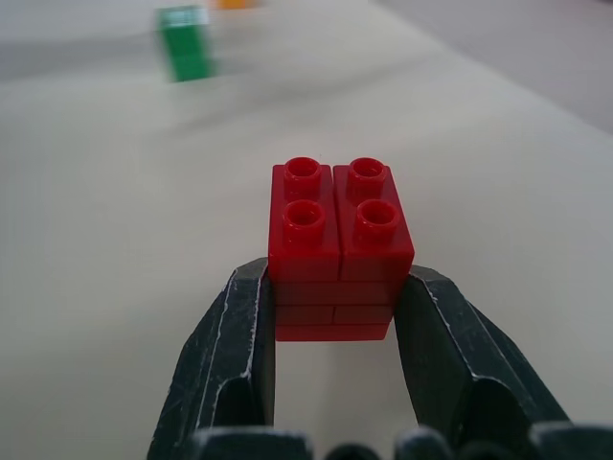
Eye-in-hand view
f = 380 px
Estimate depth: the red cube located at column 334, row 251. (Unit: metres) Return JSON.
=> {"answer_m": 0.078}
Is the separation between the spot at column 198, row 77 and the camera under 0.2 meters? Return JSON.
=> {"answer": false}
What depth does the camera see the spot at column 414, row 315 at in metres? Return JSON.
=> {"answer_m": 0.080}
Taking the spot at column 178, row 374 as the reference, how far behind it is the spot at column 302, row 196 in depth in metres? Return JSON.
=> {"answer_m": 0.027}
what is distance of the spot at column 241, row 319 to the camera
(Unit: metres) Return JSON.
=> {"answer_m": 0.066}
